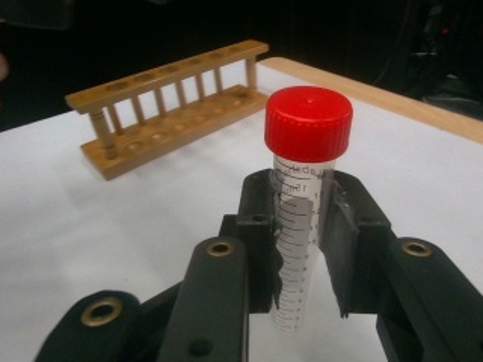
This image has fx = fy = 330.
### Which way should the wooden tube rack at (x=126, y=147) slide to get closer to the centre of the photo, left or right? Format: JSON
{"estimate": "right"}

### In standard image coordinates, is the x value of the wooden tube rack at (x=126, y=147) greater than half the image width? Format: JSON
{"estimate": "no"}

### Scanned at equal distance, which of the wooden tube rack at (x=126, y=147) or the small red cap at (x=308, y=124) would fill more pixels of a time-of-flight sensor's image? Format: JSON
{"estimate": "the wooden tube rack"}

### With a single light equally far from each, which of the small red cap at (x=308, y=124) or the wooden tube rack at (x=126, y=147) would shade a bigger patch of the surface behind it? Format: JSON
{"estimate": "the wooden tube rack"}

